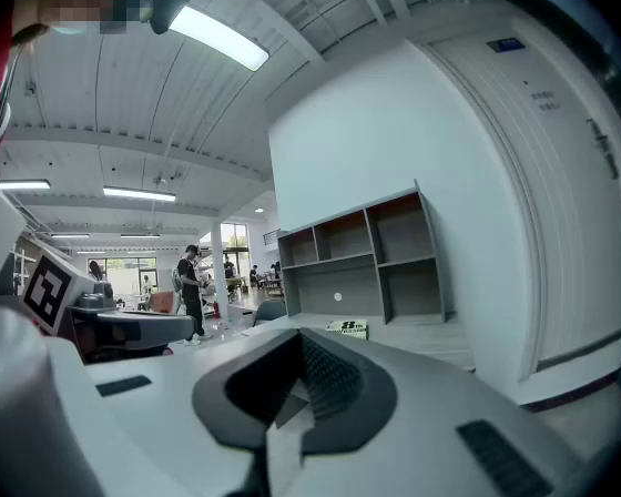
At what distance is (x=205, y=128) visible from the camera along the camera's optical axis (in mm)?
1570

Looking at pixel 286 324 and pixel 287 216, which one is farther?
pixel 287 216

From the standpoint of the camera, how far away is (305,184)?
112.9 cm

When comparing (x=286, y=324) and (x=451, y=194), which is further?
(x=286, y=324)

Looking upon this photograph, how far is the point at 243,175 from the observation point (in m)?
2.527

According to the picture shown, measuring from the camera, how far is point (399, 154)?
0.763 metres

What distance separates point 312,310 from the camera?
110.3cm

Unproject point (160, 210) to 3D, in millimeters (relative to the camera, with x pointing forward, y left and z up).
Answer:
(2857, 3283, 850)

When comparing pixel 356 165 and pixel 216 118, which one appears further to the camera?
pixel 216 118

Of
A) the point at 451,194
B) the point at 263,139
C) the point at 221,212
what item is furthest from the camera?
the point at 221,212

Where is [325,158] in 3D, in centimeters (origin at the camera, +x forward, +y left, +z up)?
(103.1, -10.3, 59.5)

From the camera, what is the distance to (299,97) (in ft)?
3.774

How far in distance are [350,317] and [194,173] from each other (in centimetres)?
310.2

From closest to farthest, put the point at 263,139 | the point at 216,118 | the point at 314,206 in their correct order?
the point at 314,206 < the point at 216,118 < the point at 263,139

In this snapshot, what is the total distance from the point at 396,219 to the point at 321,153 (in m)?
0.660

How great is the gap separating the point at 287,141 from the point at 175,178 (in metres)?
2.393

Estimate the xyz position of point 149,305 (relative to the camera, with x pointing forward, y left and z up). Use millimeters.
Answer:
(2965, 3907, -1409)

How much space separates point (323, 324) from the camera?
854mm

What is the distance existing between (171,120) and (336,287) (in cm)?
242.6

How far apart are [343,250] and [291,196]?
0.571 metres

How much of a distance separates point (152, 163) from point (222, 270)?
3.058 m

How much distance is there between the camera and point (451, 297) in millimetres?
632

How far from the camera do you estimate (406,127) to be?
726 mm
